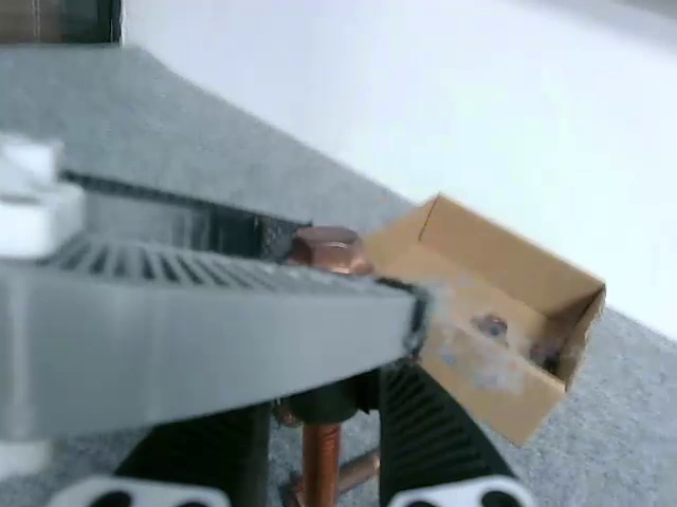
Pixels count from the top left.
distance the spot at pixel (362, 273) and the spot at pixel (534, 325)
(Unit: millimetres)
313 millimetres

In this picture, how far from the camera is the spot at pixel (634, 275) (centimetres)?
42.0 centimetres

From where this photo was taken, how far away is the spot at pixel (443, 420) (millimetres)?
92 millimetres

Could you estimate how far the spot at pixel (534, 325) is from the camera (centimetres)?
37.7 centimetres

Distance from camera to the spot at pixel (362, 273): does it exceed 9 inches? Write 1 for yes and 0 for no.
0

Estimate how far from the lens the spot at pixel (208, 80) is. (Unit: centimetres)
61.8 centimetres

